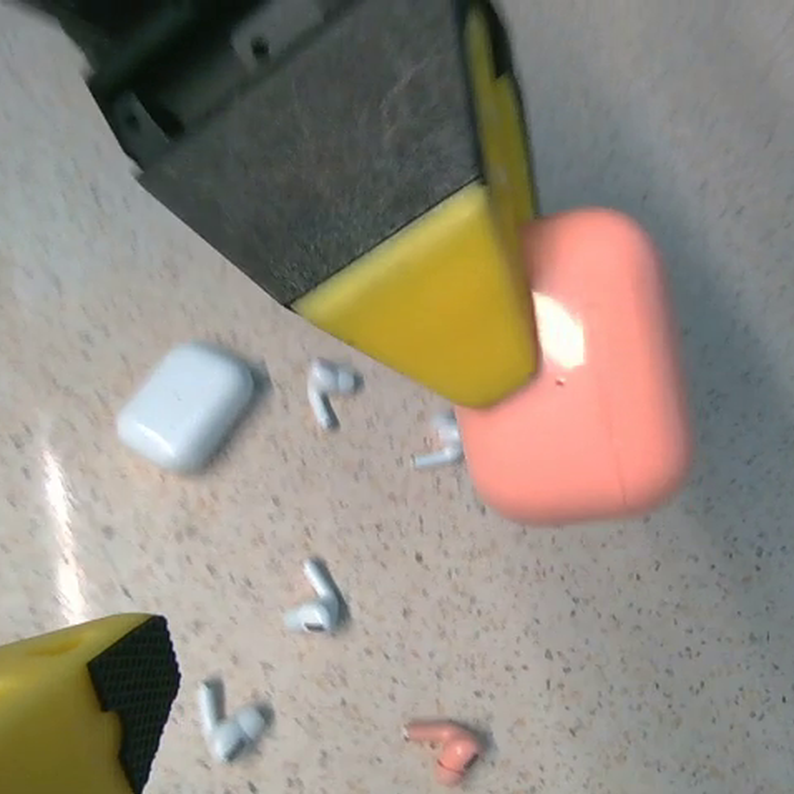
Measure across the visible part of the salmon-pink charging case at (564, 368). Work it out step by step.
True size ≈ 5.7 cm
Endpoints: (541, 219), (588, 519)
Size in the image = √((588 - 541)² + (519 - 219)²) = 304 px
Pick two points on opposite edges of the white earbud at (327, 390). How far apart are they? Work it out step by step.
True size ≈ 2.8 cm
Endpoints: (316, 414), (341, 364)
Size in the image = √((341 - 316)² + (414 - 364)²) = 56 px
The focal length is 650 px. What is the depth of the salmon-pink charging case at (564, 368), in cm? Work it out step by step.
Distance = focal length · true size / size in the image = 650 · 5.7 / 304 = 12.2 cm
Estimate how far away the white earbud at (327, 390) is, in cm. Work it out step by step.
Distance = focal length · true size / size in the image = 650 · 2.8 / 56 = 32.5 cm
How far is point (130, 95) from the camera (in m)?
0.107
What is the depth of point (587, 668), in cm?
28.3
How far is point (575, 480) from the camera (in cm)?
12.2
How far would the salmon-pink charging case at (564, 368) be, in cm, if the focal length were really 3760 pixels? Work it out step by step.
Distance = focal length · true size / size in the image = 3760 · 5.7 / 304 = 70.5 cm
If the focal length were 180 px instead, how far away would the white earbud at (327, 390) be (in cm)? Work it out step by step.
Distance = focal length · true size / size in the image = 180 · 2.8 / 56 = 9.0 cm
